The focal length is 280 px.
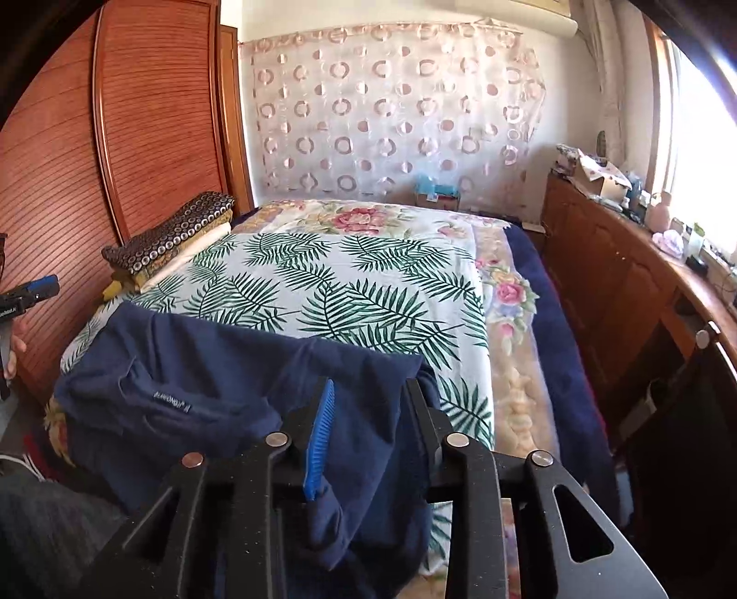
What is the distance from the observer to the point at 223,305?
38.1cm

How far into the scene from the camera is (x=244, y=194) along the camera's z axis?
219.3cm

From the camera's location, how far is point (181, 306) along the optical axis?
15.12 inches

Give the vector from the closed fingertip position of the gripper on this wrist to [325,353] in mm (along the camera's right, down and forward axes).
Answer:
(-42, 0, 159)

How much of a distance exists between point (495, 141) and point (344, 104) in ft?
3.686

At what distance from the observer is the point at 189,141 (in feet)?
3.152

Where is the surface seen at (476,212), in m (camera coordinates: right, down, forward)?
(0.808, -0.780, 1.987)

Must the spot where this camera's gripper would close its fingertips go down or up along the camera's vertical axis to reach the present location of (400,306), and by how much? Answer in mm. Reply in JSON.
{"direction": "up", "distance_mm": 50}

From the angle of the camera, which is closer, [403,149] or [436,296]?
[436,296]

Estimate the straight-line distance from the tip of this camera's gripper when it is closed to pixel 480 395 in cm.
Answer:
18.4

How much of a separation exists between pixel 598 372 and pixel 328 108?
241.4 centimetres

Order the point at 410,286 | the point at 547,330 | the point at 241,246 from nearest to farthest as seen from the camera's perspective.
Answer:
the point at 410,286
the point at 241,246
the point at 547,330

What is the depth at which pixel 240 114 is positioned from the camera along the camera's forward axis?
6.021ft

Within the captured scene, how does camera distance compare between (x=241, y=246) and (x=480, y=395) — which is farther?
(x=241, y=246)

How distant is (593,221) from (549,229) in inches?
23.13

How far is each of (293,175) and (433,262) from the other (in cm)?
215.5

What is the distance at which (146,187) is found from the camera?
2.654 ft

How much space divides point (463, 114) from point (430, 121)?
0.242 metres

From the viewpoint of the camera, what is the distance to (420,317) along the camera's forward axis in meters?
0.367

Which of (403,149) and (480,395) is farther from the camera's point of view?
(403,149)

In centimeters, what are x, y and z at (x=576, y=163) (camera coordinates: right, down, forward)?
(131.6, -96.7, 130.3)

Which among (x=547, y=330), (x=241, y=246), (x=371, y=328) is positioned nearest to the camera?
(x=371, y=328)

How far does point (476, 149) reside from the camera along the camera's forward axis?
5.713ft

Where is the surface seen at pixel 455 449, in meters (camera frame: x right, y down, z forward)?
(0.024, 0.037, 0.073)

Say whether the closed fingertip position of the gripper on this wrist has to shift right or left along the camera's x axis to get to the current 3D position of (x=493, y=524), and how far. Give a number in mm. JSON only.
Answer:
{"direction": "right", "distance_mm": 25}

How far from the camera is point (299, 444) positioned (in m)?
0.077

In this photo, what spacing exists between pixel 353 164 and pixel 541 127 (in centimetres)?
146.1
